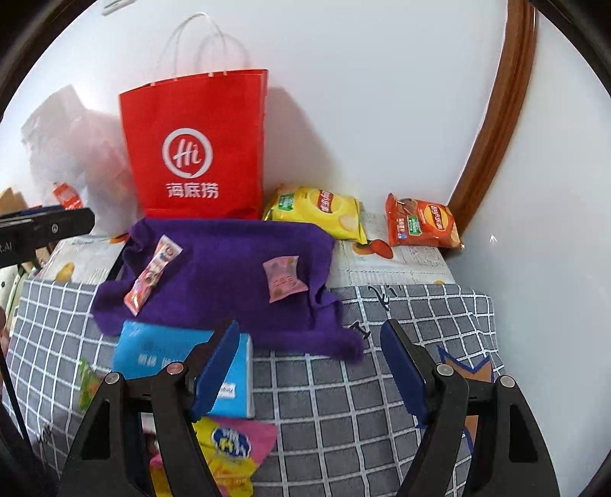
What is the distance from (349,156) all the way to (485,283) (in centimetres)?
41.9

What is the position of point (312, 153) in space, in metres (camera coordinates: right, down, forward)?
(0.004, -0.206, 0.424)

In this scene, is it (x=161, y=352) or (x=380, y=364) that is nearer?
(x=161, y=352)

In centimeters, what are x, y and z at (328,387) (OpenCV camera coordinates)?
(2.2, 15.0, 24.7)

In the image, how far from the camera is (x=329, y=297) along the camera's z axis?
29.1cm

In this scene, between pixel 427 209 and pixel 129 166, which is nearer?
pixel 129 166

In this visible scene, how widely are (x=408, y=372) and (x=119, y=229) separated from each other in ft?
1.659

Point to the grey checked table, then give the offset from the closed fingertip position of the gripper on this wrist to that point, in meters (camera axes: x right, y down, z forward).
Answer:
(343, 401), offset (0.037, 0.128, 0.107)

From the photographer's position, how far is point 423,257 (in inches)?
17.60

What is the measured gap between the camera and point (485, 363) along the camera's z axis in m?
0.279

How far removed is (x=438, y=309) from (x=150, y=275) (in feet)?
1.496

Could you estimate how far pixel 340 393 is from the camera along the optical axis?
24.3 centimetres

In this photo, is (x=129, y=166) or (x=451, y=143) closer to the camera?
(x=129, y=166)

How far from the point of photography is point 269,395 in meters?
0.232

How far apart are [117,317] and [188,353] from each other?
5.16 inches

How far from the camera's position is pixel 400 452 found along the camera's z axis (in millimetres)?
187

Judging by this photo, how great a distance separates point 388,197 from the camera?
500 millimetres

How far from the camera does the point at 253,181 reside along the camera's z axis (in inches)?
13.21

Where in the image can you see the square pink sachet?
(284, 278)
